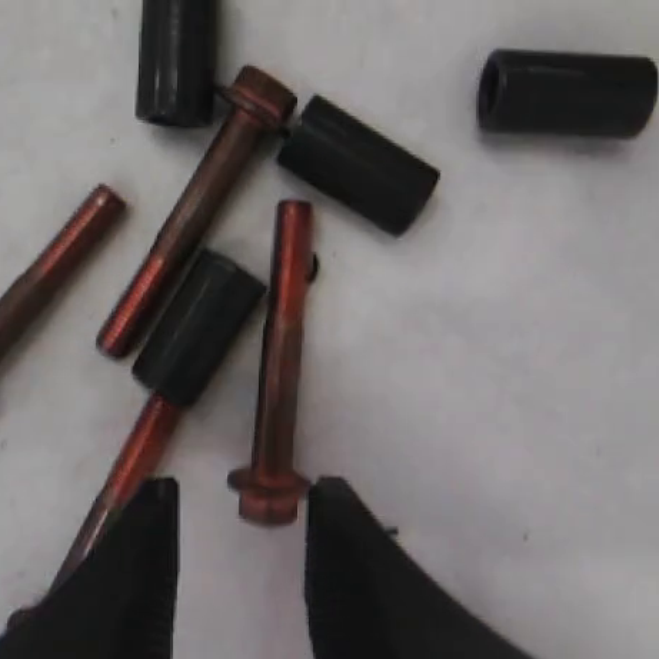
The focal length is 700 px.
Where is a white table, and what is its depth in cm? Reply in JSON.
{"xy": [522, 428], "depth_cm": 17.5}
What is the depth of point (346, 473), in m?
0.177
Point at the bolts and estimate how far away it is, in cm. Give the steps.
Pixel: (280, 343)
Endpoints: (259, 523), (314, 222)
Size in the image = √((314 − 259)² + (523 − 222)²) = 306 px
Physical size ≈ 7.2 cm
Distance from the camera = focal length × physical size ÷ size in the image = 700 × 7.2 ÷ 306 = 16.5 cm
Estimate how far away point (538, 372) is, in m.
0.174
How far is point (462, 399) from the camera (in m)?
0.175
